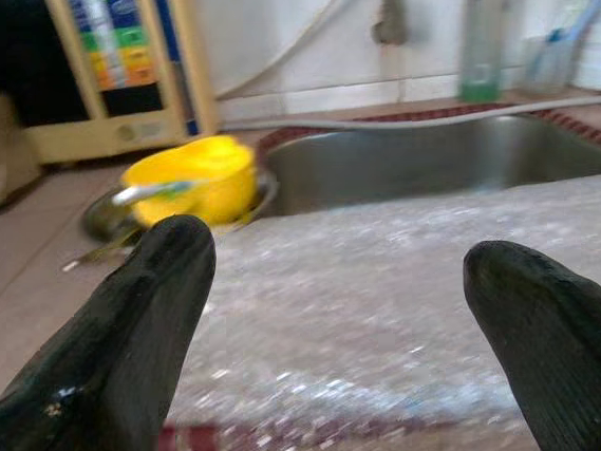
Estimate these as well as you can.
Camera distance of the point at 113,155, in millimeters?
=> 584 millimeters.
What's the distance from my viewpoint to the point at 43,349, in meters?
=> 0.063 meters.
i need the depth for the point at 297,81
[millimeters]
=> 676 millimeters.
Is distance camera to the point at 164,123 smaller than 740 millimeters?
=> Yep.
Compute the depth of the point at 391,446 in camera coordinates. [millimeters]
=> 192 millimeters.
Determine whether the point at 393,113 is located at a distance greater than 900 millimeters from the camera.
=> Nope.
